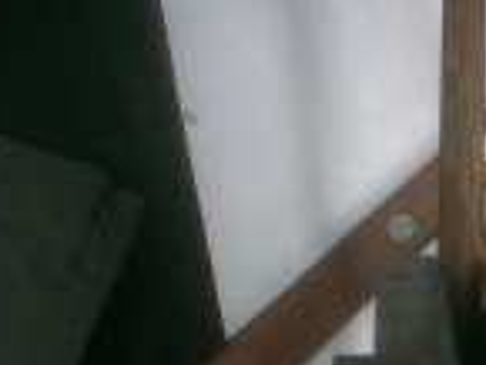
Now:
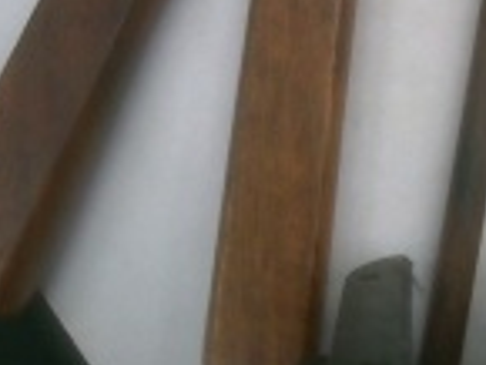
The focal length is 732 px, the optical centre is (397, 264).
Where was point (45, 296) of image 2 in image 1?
out of view
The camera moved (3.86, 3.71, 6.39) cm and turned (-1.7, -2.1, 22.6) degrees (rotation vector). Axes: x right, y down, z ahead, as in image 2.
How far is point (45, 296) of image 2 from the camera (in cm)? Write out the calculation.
Match in image 1: out of view, so can't triangulate
Depth by eye ≈ 10.9 cm
